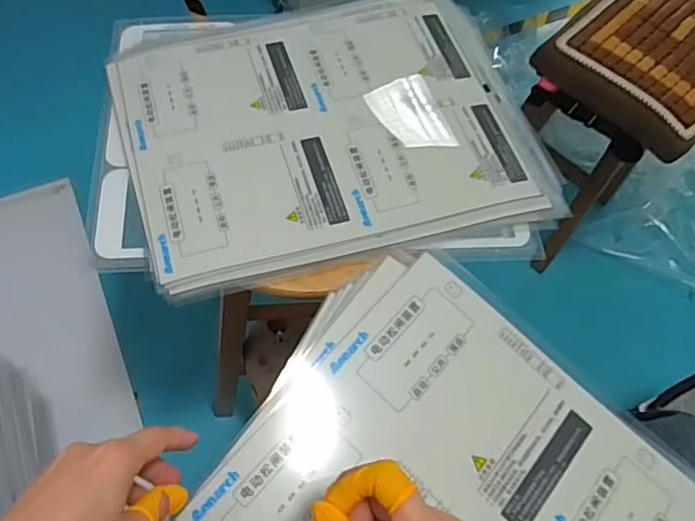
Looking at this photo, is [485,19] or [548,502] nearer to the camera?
[548,502]

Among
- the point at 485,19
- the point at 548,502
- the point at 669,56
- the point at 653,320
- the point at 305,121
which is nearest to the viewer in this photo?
the point at 548,502

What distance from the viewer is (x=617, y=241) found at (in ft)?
4.274

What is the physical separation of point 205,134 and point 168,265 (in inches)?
5.74

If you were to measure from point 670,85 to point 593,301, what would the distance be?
2.066 ft

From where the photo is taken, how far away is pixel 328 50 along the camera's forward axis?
2.000ft

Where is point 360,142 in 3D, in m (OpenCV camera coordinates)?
(0.011, -0.118, 0.560)

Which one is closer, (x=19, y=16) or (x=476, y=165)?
(x=476, y=165)

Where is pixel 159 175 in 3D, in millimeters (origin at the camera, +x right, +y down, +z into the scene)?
(-180, -81, 518)

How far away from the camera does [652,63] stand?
836 mm

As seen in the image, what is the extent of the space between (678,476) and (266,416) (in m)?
0.305

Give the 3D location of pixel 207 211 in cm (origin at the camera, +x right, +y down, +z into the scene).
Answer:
(-13.0, -4.5, 50.4)

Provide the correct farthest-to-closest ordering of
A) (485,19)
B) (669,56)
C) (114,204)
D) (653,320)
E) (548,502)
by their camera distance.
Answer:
(485,19) → (653,320) → (669,56) → (114,204) → (548,502)

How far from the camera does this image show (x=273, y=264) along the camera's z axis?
49.7 cm

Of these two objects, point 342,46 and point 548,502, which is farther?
point 342,46

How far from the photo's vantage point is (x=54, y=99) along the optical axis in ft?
5.870

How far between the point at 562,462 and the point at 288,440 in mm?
200

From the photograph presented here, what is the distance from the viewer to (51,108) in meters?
1.787

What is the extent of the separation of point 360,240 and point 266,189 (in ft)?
0.327

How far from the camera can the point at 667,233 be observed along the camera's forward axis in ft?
4.223

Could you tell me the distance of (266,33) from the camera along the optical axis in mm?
618

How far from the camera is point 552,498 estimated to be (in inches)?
16.25

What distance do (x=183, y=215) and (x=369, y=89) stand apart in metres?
0.239
